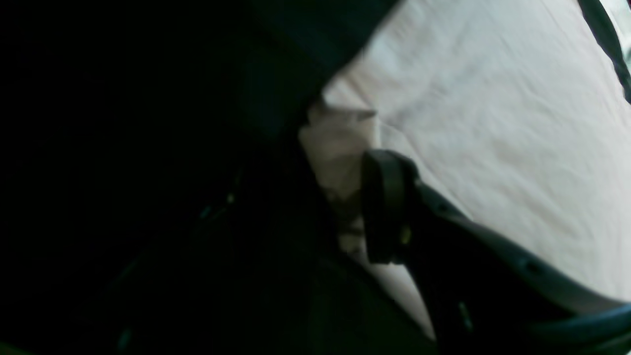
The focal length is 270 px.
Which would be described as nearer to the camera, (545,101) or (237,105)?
(237,105)

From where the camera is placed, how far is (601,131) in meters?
0.28

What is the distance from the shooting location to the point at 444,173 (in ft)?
0.54

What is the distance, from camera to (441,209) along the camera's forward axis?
0.08 meters

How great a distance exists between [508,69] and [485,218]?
126mm

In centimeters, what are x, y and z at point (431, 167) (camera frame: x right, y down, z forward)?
(6.6, -0.8, 16.0)

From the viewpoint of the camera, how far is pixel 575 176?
9.39 inches

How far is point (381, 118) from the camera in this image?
14.8 centimetres

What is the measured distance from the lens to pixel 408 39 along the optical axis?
16.7cm

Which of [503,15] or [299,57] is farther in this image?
[503,15]

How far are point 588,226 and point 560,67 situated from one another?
0.496 feet

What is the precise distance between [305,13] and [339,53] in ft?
0.09

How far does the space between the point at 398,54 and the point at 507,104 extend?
108 millimetres

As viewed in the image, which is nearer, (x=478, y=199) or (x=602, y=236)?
(x=478, y=199)

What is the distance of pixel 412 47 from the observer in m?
0.17

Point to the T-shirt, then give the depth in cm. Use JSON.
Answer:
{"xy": [493, 124], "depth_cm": 19.3}

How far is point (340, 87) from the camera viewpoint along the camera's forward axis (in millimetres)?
140

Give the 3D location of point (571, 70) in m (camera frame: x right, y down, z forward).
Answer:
(0.253, -0.111, 0.265)
